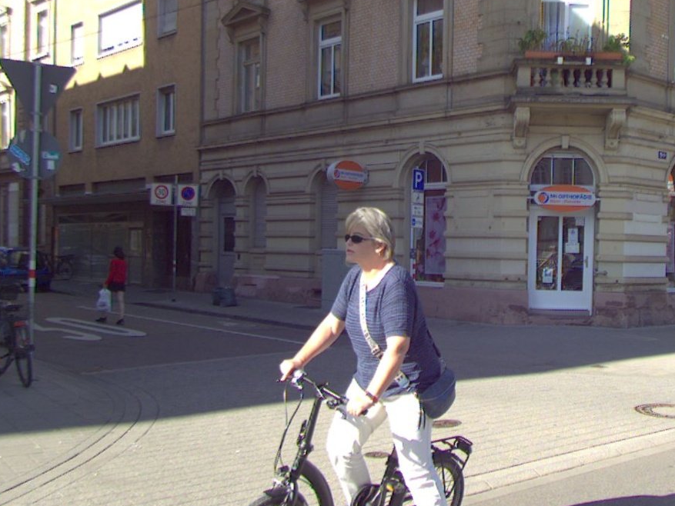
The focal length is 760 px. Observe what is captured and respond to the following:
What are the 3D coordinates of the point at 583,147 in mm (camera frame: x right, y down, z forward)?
(5263, -2180, 15816)

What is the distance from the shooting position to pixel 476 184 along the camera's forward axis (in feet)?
53.9

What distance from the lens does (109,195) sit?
27.0 m

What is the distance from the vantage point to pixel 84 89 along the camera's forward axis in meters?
30.8

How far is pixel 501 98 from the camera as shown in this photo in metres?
15.9

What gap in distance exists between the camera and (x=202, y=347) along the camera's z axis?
12.7 m

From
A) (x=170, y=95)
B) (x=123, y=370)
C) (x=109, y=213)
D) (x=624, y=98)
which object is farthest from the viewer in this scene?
(x=109, y=213)

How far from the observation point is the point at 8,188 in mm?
35925

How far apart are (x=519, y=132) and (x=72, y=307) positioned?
39.3 feet

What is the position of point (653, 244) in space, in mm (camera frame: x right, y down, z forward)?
(6919, -196, 16018)

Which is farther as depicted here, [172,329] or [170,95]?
[170,95]

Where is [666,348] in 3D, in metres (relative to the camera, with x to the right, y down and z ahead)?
(5.46, 1.53, 12.10)

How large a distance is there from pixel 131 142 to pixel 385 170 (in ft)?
41.7

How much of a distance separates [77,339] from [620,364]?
9213 mm

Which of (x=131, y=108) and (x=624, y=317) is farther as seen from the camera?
(x=131, y=108)

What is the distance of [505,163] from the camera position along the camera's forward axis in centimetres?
1589

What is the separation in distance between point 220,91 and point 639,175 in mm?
13432

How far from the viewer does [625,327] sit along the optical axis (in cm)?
1511

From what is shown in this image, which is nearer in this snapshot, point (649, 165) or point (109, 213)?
point (649, 165)

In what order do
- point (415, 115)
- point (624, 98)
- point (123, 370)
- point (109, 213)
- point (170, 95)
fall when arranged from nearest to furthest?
point (123, 370) < point (624, 98) < point (415, 115) < point (170, 95) < point (109, 213)

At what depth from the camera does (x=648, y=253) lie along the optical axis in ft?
52.2

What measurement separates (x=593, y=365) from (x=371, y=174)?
9.53m

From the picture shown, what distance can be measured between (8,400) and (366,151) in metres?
12.2
